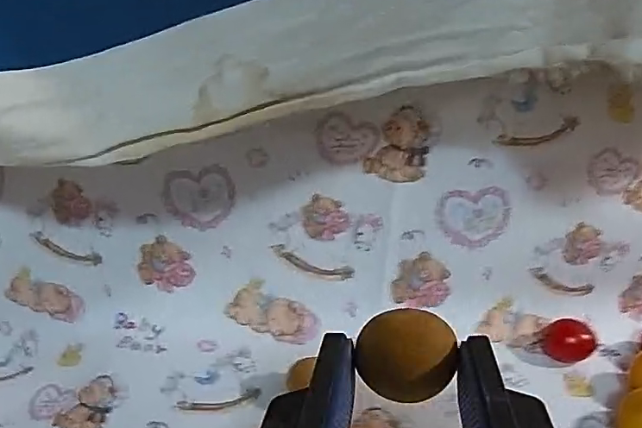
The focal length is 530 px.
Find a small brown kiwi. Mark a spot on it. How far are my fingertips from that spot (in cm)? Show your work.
Where the fingertips would meet: pixel (397, 350), depth ≈ 13.1 cm
Small brown kiwi: pixel (404, 351), depth ≈ 11.5 cm
Forward = object depth − fingertip depth = 11.5 − 13.1 = -1.6 cm
Right of the fingertips ≈ 0.1 cm
Down from the fingertips ≈ -0.4 cm
Distance = √(forward² + right² + down²) = √((-1.6)² + 0.1² + (-0.4)²) = 1.7 cm
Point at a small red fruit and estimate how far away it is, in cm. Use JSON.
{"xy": [567, 339], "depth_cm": 25.7}
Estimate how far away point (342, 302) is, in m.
0.270
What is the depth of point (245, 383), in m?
0.233
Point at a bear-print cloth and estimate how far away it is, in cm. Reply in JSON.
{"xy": [116, 320], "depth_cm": 25.5}
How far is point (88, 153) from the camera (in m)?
0.168
